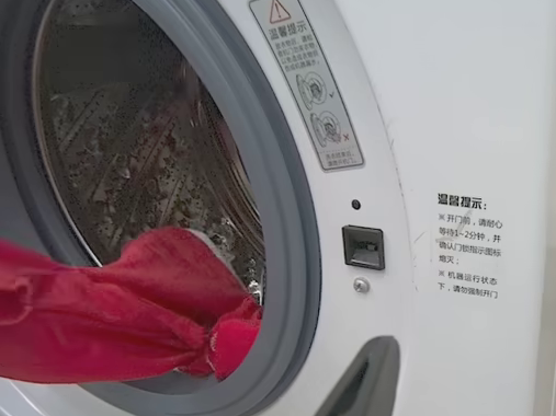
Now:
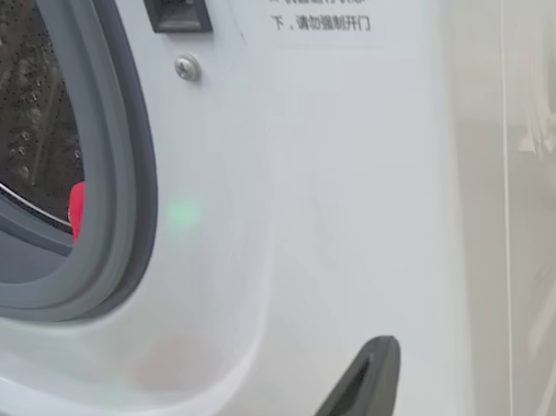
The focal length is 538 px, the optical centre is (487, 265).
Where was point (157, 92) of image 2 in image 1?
[334, 292]
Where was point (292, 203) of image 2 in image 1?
[422, 377]
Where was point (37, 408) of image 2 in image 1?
out of view
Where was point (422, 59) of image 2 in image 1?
[523, 315]
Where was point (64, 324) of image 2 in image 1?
out of view
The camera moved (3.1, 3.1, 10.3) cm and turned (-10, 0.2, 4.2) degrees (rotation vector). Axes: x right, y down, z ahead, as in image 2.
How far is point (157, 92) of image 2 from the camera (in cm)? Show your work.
Match in image 1: (334, 292)
Lens distortion: too large to triangulate
Depth by eye ~ 18.2 cm
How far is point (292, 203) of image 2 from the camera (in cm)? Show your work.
Match in image 1: (422, 377)
Lens distortion: small
With the camera's turn undone = (422, 377) rotated by (10, -0.2, -4.2) degrees = (426, 286)
Shift in x = 426 - 292 = 134 px
Pixels from centre = 426 - 487 = -61 px
Depth = (focal length * move right - pixels from centre * move ahead) / shift = (538 * 3.1 - (-61) * 10.3) / 134 = (1667.8 - (-628.3)) / 134 = 2296.1 / 134 = 17.1 cm
